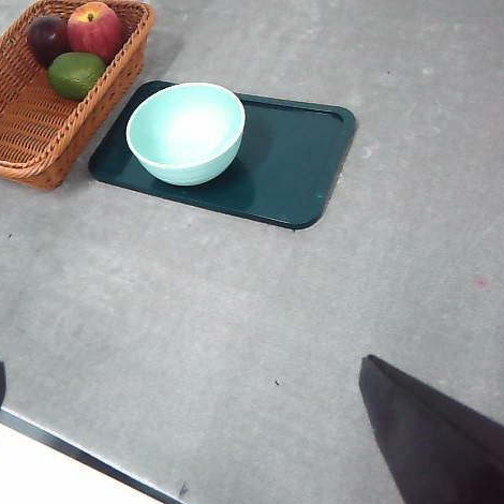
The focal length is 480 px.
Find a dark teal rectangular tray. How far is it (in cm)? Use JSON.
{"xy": [291, 160], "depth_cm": 50.3}
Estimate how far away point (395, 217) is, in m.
0.447
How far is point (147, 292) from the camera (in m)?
0.454
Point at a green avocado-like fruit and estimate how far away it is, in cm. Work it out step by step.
Location: (77, 75)
Edges: (57, 93), (90, 52)
Span in the image = sqrt((90 - 57)^2 + (93 - 52)^2) = 53 px
Real span ≈ 6.2 cm
Depth = focal length * real span / span in the image = 480 * 6.2 / 53 = 56.2 cm
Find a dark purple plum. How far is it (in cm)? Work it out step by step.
Location: (47, 35)
Edges: (30, 48), (65, 28)
Span in the image = sqrt((65 - 30)^2 + (48 - 28)^2) = 40 px
Real span ≈ 5.3 cm
Depth = focal length * real span / span in the image = 480 * 5.3 / 40 = 63.6 cm
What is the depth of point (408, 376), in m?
0.108
